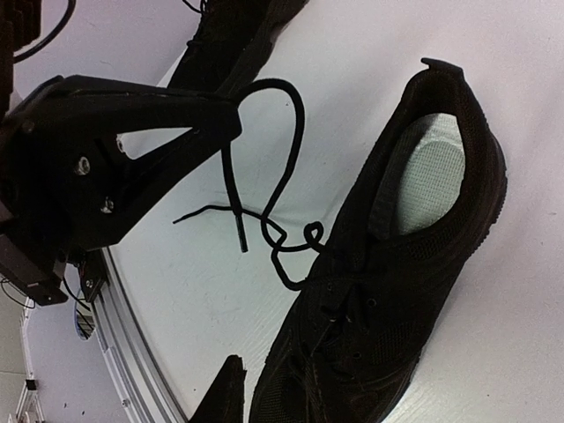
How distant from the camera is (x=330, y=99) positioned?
0.967ft

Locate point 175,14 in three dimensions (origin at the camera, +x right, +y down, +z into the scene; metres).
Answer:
(-0.195, -0.386, 0.485)

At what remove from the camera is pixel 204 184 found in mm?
359

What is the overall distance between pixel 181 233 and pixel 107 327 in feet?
0.634

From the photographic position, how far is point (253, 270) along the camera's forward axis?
28.4 cm

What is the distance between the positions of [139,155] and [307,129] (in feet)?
1.060

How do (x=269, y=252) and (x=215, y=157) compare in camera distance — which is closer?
(x=269, y=252)

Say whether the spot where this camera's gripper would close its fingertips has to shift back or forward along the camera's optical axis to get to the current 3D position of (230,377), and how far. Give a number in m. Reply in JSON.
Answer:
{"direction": "back", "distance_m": 0.018}

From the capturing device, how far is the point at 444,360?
17.4cm

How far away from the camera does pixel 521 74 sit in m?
0.190

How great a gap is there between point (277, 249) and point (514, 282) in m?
0.201

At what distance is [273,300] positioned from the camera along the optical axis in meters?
0.262

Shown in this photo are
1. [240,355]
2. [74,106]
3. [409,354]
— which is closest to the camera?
[74,106]

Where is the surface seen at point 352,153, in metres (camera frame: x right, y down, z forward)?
(0.069, -0.052, 0.264)

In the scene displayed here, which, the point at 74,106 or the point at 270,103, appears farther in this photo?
the point at 270,103

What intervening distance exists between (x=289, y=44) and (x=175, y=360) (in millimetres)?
414

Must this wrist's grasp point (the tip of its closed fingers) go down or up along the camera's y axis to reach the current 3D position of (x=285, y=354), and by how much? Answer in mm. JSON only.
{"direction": "down", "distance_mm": 36}

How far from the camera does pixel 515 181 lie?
18.0 cm

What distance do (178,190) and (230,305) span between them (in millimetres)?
176

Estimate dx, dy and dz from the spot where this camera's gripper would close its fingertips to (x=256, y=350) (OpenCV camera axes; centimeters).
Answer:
(-1.9, 7.4, 16.2)

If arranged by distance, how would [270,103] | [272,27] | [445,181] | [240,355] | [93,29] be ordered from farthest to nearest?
[93,29]
[272,27]
[270,103]
[240,355]
[445,181]

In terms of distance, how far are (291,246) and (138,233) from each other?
9.99 inches

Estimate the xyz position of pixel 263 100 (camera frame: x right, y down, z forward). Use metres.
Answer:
(-0.014, -0.135, 0.348)

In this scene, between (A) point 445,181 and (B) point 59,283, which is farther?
(A) point 445,181

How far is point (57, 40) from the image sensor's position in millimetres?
383

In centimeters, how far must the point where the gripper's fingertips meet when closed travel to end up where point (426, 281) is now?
7.7

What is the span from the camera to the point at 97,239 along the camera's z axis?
0.378 ft
